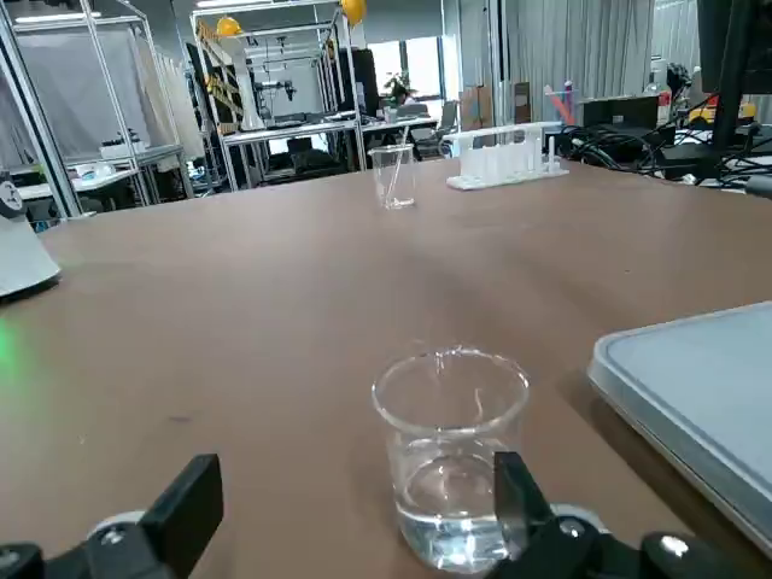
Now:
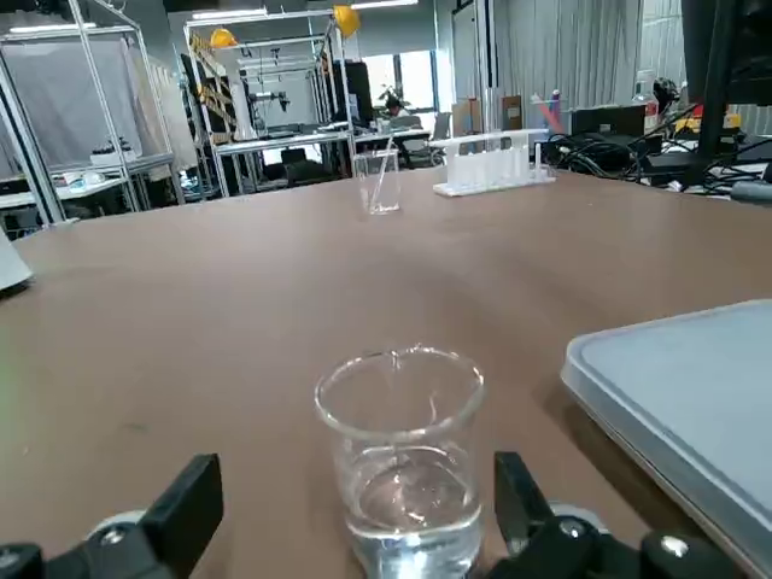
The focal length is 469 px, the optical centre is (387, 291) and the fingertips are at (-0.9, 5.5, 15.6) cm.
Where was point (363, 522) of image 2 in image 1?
[414, 508]
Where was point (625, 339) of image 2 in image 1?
[651, 338]
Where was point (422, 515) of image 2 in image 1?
[466, 503]
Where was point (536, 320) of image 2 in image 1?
[556, 317]
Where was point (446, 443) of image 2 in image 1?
[491, 439]
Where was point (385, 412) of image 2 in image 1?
[433, 408]
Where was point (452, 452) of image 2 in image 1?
[494, 447]
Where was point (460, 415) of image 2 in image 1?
[507, 415]
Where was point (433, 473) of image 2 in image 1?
[474, 465]
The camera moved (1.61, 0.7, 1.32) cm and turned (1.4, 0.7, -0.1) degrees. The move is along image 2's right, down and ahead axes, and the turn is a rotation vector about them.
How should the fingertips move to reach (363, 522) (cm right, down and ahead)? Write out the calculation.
In image 1: (414, 508)
Lens distortion: small
Corrected for the turn = (414, 508) rotated by (-1.4, -0.7, 0.1) degrees = (408, 522)
Shift in x = 408 - 363 = 45 px
Pixels from centre = 408 - 387 = 21 px
Depth = (focal length * move right - pixels from centre * move ahead) / shift = (469 * 1.61 - 21 * 1.32) / 45 = (755.09 - 27.72) / 45 = 727.37 / 45 = 16.2 cm
Right of the camera = (x - centre x) * depth / focal length = (363 - 387) * 16.2 / 469 = -0.8 cm
Down from the camera = (y - centre y) * depth / focal length = (522 - 291) * 16.2 / 469 = 8.0 cm
From the fingertips = (right, down, depth) - fingertips = (-0.8, 8.0, 16.2) - (-0.9, 5.5, 15.6) = (0.1, 2.5, 0.6) cm
Would closing now pinch that exact spot? no
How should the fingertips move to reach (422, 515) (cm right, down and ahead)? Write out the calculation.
In image 1: (466, 503)
Lens distortion: small
Corrected for the turn = (466, 503) rotated by (-1.4, -0.7, 0.1) degrees = (461, 517)
Shift in x = 461 - 422 = 39 px
Pixels from centre = 461 - 387 = 74 px
Depth = (focal length * move right - pixels from centre * move ahead) / shift = (469 * 1.61 - 74 * 1.32) / 39 = (755.09 - 97.68) / 39 = 657.41 / 39 = 16.9 cm
Right of the camera = (x - centre x) * depth / focal length = (422 - 387) * 16.9 / 469 = 1.3 cm
Down from the camera = (y - centre y) * depth / focal length = (515 - 291) * 16.9 / 469 = 8.1 cm
From the fingertips = (right, down, depth) - fingertips = (1.3, 8.1, 16.9) - (-0.9, 5.5, 15.6) = (2.2, 2.6, 1.3) cm
Would closing now pinch that exact spot? no
